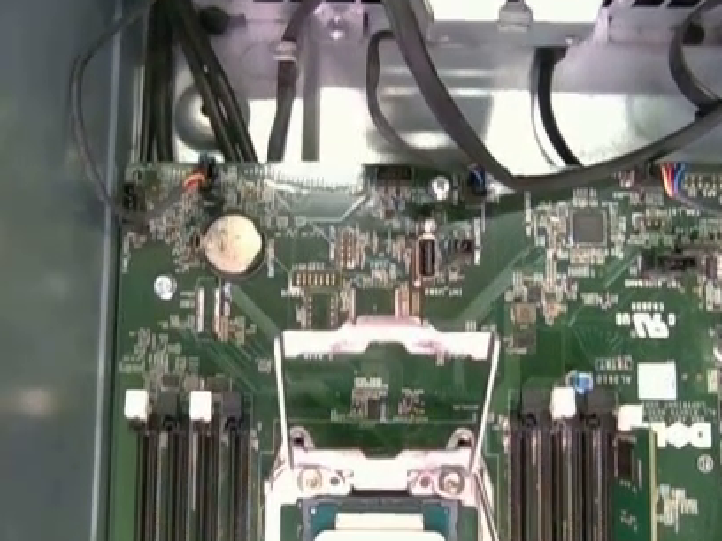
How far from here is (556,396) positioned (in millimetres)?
218

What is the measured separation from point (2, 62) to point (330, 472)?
0.150 meters

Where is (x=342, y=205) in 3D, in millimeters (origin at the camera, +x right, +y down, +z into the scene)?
(-7, -22, 246)

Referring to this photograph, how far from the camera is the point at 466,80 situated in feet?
0.880

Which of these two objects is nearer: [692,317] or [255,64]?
[692,317]

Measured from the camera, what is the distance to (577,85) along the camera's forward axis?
26.8 cm

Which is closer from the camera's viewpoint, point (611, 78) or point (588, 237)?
point (588, 237)

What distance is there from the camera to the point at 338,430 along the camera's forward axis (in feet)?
0.765

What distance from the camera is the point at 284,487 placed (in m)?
0.228

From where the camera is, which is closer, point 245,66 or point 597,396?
point 597,396

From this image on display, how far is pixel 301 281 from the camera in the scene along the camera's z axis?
24.1 cm

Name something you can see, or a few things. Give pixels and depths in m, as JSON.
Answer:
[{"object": "cpu cover", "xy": [388, 331], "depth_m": 0.235}]

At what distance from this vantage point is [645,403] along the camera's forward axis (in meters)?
0.237

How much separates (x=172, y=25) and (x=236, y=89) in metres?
0.032

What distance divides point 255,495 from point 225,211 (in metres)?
0.097

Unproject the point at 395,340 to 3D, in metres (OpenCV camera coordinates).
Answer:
(0.011, 0.023, 0.234)

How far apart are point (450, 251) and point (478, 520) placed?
9.0cm

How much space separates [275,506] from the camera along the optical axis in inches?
8.94
